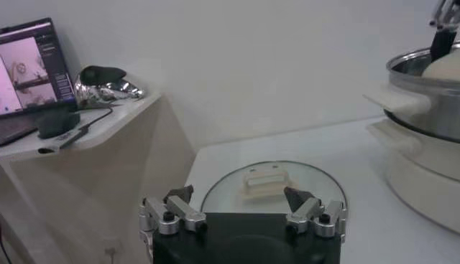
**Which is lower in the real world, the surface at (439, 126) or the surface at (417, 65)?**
surface at (439, 126)

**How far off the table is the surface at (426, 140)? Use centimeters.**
13.8

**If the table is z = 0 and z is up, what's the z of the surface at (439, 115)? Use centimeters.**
17.7

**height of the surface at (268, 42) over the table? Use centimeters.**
26.7

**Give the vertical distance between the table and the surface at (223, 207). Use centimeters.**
0.0

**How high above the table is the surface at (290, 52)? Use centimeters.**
22.8

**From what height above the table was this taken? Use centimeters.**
33.0

